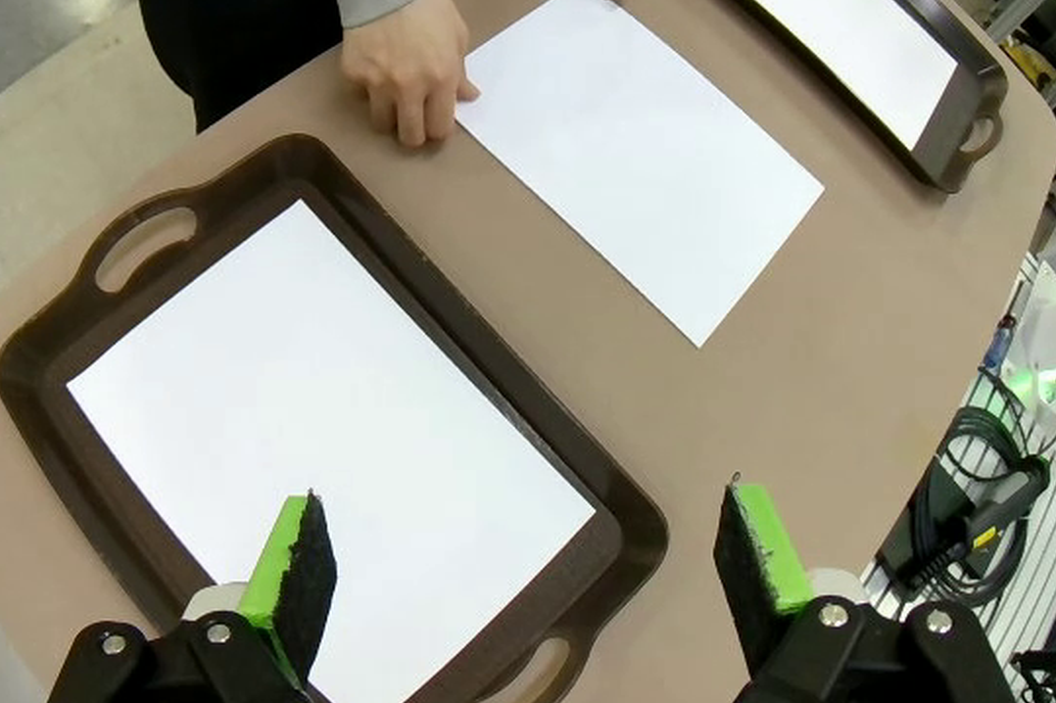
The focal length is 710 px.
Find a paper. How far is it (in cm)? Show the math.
Pixel: (614, 130)
Endpoints: (508, 30), (762, 268)
Apparent size = √((762 − 508)² + (268 − 30)²) = 348 px
Actual size ≈ 29.3 cm
Depth = focal length × actual size / apparent size = 710 × 29.3 / 348 = 59.8 cm
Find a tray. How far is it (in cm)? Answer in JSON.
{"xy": [571, 600], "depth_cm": 42.7}
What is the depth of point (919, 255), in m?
0.591
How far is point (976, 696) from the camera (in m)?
0.069
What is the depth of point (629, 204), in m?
0.543
